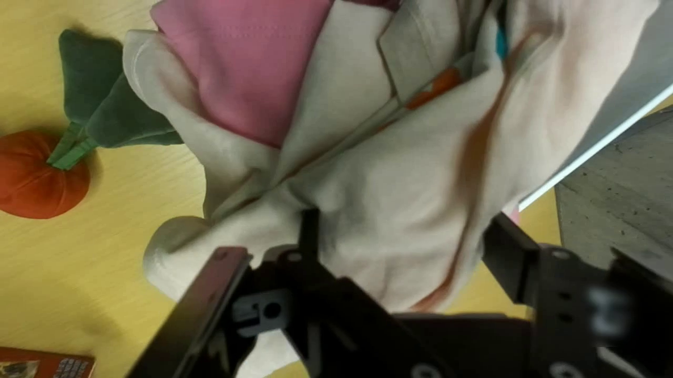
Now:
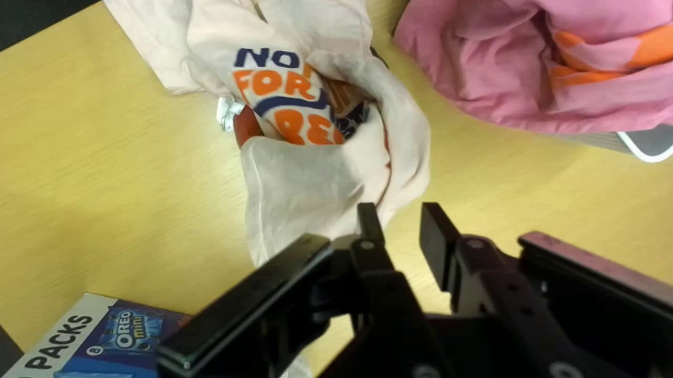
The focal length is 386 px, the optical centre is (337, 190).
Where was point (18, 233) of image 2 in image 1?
out of view
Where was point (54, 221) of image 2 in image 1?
out of view
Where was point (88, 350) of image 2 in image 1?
out of view
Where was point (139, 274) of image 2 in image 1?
out of view
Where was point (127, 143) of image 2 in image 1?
out of view
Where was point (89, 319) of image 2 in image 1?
out of view
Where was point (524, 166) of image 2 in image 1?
hidden
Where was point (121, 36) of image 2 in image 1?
out of view
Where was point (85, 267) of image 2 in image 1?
out of view
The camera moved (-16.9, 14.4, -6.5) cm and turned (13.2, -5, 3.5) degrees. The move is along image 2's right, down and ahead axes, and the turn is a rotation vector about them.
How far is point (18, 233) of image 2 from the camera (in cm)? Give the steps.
Same point in image 1: out of view, so can't triangulate
Depth by eye ≈ 44.8 cm
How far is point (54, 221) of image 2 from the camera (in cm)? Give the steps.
Same point in image 1: out of view, so can't triangulate
Depth by eye ≈ 45.1 cm
